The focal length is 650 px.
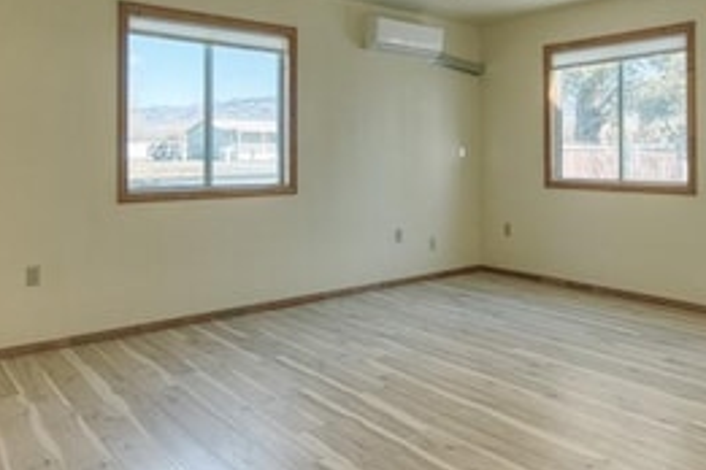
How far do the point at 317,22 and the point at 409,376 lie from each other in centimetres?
295

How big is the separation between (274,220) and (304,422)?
89.3 inches

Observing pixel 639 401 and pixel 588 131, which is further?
pixel 588 131

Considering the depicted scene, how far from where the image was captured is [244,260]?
5.01 metres

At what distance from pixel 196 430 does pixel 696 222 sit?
389 cm

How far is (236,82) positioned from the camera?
487cm

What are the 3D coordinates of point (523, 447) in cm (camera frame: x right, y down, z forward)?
(72, 85, 282)

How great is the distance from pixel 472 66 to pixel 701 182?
7.86ft

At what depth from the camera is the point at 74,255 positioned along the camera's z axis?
425 cm

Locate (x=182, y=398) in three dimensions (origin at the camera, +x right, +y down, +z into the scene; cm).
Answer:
(-83, 77, 341)

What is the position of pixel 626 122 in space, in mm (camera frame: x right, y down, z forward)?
(2335, -986, 5352)

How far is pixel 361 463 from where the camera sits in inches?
107

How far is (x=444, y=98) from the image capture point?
6.16 m

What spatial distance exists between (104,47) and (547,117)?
3.81 meters

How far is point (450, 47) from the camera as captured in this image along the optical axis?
6101 millimetres

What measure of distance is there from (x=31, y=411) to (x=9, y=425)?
0.50ft

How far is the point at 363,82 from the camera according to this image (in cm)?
552

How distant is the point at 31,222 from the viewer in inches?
160

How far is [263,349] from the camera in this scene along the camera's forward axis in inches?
165
